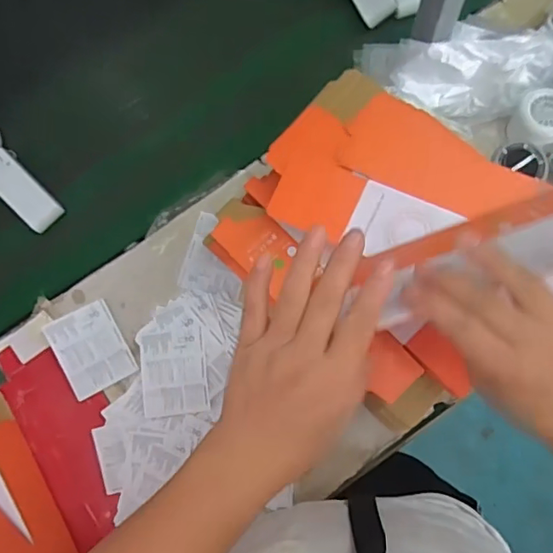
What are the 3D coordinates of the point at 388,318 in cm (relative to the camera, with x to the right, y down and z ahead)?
(7.0, 2.7, 33.3)

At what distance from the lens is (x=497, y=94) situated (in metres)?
0.582

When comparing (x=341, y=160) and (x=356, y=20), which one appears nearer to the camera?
(x=341, y=160)

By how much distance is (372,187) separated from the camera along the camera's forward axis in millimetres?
454

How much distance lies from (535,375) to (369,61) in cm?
41.4

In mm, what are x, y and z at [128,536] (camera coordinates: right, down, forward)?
(-85, 149, 301)

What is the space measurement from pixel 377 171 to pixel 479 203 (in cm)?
8.6

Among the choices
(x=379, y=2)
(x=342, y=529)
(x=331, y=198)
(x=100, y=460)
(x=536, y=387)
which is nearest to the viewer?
(x=536, y=387)

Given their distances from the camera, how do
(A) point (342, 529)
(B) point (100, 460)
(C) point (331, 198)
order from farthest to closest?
(B) point (100, 460) > (C) point (331, 198) > (A) point (342, 529)

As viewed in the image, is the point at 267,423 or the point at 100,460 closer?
the point at 267,423

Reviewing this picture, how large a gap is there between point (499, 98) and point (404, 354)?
307 mm

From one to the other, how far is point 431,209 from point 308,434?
0.731 feet

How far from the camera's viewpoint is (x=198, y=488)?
1.011 feet

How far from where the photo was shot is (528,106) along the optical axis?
570 millimetres

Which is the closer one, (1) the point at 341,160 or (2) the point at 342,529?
(2) the point at 342,529

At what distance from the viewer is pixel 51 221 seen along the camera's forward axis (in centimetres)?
63.1

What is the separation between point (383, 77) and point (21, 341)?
1.592ft

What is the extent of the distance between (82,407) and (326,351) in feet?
1.189

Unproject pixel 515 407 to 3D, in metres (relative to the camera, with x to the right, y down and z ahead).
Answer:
(0.134, 0.074, 0.295)

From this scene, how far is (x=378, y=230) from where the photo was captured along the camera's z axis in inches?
17.60

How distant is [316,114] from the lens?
1.560 ft

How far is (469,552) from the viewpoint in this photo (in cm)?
41.7

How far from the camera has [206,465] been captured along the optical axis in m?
0.312
